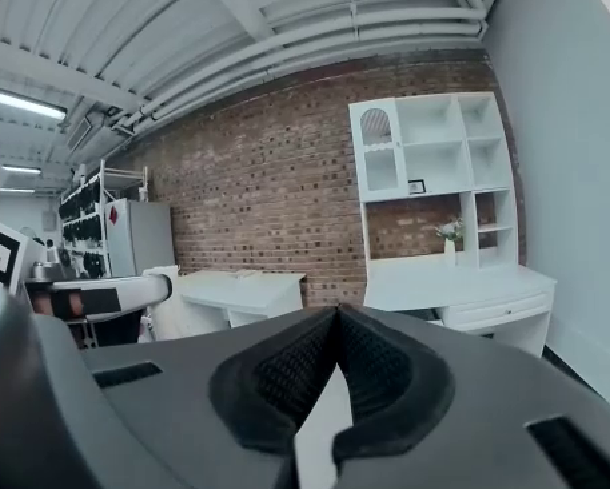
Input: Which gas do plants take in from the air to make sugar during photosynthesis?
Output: Plants take in carbon dioxide for photosynthesis.
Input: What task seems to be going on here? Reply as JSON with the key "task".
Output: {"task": "unclear; the gripper is facing white furniture and does not appear to be holding anything"}
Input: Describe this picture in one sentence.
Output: A wide-angle view over a dark gripper shows a room with a brick wall, a white desk with a tall hutch, another white table, and metal shelving with a grey cabinet or fridge on the left.
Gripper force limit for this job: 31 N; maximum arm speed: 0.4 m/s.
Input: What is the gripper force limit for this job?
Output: The gripper force limit is 31 N.
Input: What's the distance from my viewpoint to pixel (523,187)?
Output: 0.95 meters.
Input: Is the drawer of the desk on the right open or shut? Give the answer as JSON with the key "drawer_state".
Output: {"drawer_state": "shut"}
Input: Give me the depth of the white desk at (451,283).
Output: 0.92 meters.
